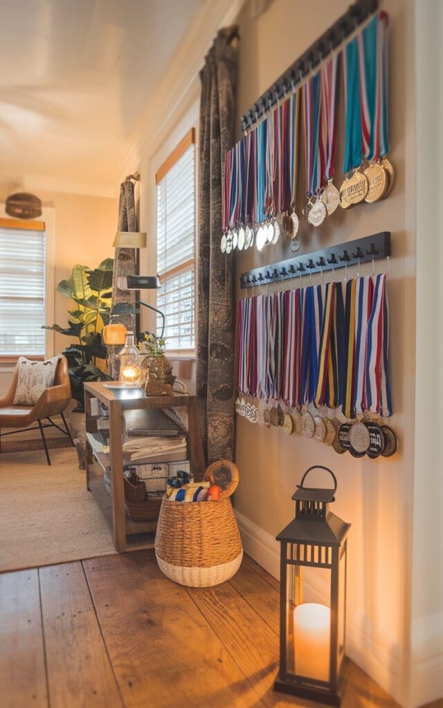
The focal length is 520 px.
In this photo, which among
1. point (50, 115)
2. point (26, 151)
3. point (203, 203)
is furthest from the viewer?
point (26, 151)

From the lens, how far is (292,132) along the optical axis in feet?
6.19

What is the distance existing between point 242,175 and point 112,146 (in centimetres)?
271

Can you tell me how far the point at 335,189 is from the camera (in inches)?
66.2

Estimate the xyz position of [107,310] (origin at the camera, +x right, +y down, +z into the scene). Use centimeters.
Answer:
(-113, -43, 515)

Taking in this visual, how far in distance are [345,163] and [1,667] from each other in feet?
5.98

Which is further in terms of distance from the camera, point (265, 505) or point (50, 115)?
point (50, 115)

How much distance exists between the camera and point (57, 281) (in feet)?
17.7

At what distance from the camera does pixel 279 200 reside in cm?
195

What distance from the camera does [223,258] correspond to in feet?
8.00

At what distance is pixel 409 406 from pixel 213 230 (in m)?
1.41

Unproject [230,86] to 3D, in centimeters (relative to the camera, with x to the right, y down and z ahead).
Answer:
(4, -127, 246)

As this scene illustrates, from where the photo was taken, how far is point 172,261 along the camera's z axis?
12.0 feet

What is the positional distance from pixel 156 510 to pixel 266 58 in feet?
6.85

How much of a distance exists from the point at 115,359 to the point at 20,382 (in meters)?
0.99

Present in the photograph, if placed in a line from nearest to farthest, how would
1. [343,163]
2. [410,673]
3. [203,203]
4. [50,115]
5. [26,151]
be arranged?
[410,673] → [343,163] → [203,203] → [50,115] → [26,151]

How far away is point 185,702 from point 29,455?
354 centimetres

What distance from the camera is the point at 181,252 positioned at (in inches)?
137

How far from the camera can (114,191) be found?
5512mm

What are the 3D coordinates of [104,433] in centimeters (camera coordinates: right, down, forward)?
(-67, 46, 300)

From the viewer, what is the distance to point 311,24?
1876 mm

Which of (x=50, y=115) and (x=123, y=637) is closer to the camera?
(x=123, y=637)

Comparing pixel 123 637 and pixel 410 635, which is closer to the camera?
pixel 410 635
